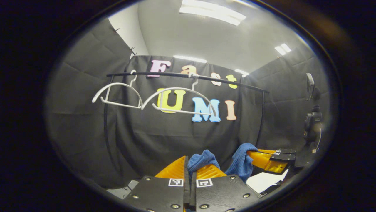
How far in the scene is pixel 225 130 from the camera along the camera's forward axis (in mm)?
1107

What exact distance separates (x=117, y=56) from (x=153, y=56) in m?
0.566

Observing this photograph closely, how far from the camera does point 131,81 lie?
1.255ft

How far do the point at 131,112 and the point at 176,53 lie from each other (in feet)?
8.580

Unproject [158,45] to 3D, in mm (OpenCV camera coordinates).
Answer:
(-851, -2041, 2080)

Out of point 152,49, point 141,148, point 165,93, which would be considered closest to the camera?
point 141,148

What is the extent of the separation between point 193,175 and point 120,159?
113.3cm

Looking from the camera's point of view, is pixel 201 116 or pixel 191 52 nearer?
pixel 201 116

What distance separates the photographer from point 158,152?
0.838m

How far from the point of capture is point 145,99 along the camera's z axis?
1.011 meters

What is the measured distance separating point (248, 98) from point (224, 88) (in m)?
0.396

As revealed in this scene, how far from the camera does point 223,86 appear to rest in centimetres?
126.2

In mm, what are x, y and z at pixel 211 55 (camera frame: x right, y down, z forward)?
(726, -1833, 2439)

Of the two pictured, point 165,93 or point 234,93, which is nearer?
point 165,93

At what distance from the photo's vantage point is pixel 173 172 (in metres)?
0.080

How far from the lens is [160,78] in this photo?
1120mm

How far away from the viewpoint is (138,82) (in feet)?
3.360

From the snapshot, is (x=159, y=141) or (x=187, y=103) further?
(x=187, y=103)

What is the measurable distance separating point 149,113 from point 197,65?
1019 mm

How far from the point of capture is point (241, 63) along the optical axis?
2477 millimetres

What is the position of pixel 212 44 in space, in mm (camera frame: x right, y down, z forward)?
(639, -1871, 1893)

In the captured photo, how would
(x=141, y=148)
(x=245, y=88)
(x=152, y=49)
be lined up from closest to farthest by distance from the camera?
(x=141, y=148), (x=245, y=88), (x=152, y=49)

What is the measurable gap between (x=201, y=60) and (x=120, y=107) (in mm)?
2959
